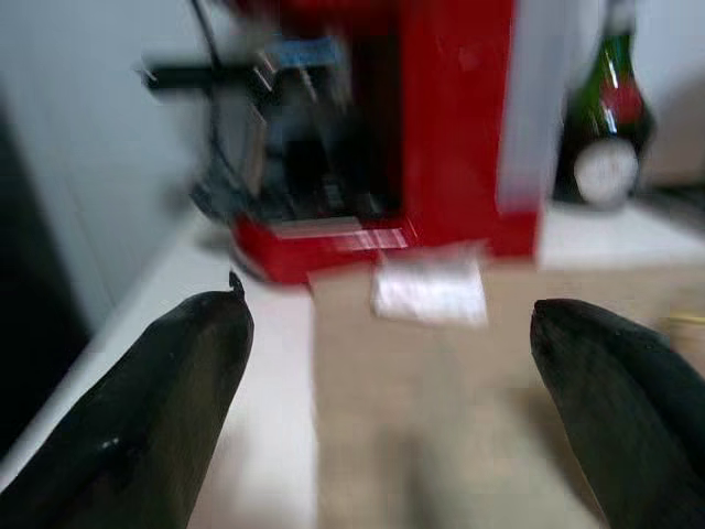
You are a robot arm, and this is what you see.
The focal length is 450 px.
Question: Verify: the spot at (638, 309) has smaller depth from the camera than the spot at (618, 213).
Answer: Yes.

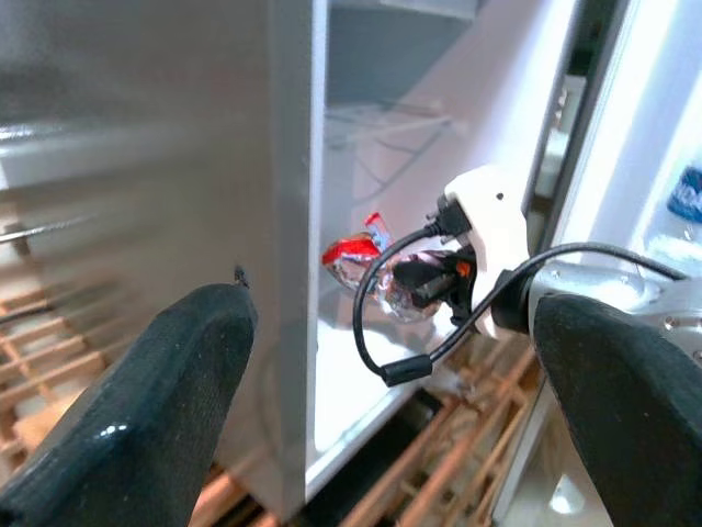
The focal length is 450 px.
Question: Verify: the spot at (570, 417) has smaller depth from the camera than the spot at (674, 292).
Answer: Yes.

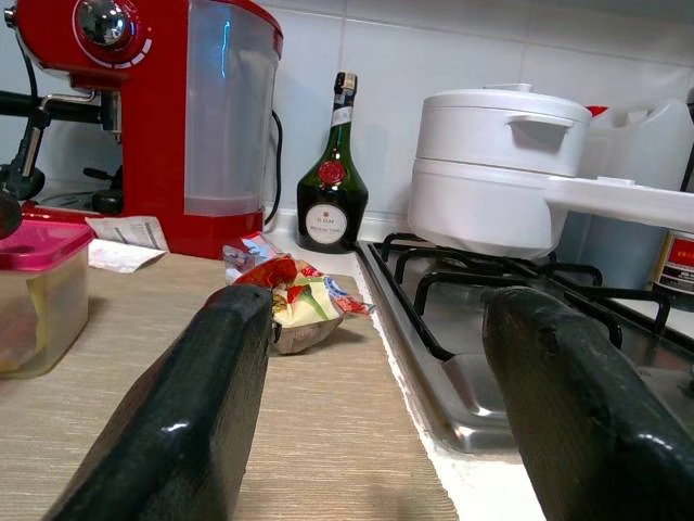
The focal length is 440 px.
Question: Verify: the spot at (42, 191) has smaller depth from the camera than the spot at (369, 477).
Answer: No.

